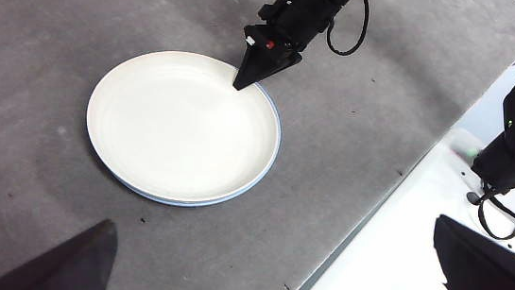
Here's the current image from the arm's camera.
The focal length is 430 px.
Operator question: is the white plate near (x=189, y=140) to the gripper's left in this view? yep
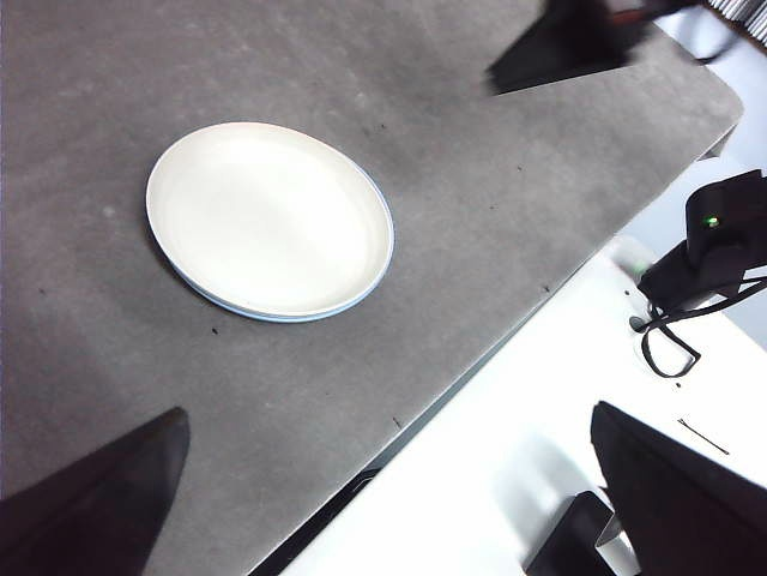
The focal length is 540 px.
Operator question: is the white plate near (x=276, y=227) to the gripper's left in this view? yep
